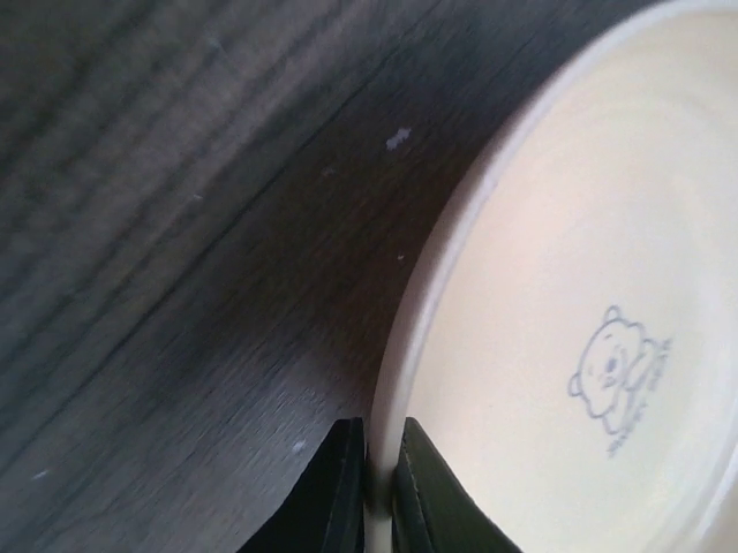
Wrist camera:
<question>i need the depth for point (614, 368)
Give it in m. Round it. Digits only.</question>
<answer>0.14</answer>
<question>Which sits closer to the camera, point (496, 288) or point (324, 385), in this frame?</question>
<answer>point (496, 288)</answer>
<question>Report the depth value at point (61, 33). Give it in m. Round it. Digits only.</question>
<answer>0.13</answer>
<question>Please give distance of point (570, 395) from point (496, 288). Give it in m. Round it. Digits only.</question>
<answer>0.05</answer>
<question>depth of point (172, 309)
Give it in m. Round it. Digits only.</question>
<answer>0.14</answer>
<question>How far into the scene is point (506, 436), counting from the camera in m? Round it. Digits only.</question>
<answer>0.12</answer>
